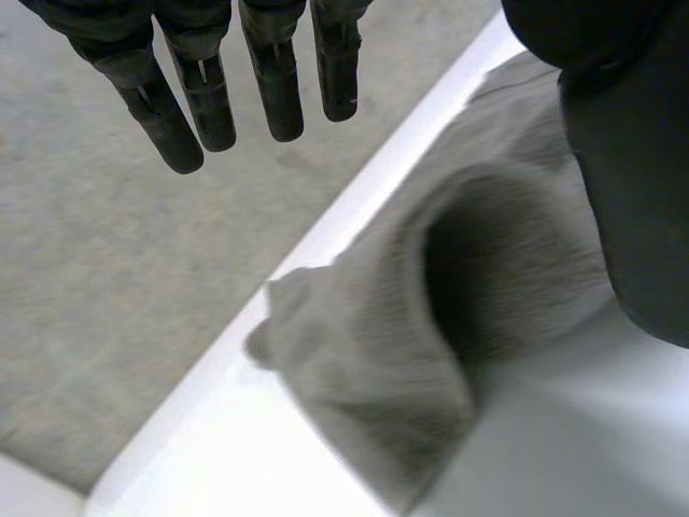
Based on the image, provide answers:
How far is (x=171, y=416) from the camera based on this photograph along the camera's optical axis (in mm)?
583

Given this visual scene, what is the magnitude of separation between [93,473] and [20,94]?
55.0 cm

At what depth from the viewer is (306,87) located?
0.72 m

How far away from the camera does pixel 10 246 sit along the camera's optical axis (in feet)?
1.88

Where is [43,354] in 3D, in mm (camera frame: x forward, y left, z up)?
(595, 429, -132)

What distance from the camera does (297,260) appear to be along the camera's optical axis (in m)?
0.67

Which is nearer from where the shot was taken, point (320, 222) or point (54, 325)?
point (54, 325)

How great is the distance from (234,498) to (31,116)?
0.57 metres

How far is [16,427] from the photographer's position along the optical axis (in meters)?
0.59

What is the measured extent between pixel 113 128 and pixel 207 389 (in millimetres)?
399

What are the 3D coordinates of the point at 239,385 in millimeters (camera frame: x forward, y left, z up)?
(491, 123, -143)

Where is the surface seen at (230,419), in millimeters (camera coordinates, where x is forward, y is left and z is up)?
(447, 122, -167)

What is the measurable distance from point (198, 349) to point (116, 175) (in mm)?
293

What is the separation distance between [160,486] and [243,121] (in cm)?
52.7

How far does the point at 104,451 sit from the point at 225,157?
488 mm

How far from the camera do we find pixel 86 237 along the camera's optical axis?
60.7 cm

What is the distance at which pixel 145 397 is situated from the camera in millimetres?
651

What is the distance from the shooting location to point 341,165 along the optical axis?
758mm

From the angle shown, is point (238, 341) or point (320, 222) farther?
point (320, 222)

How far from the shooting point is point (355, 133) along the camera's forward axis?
0.76 m

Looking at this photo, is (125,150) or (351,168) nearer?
(125,150)
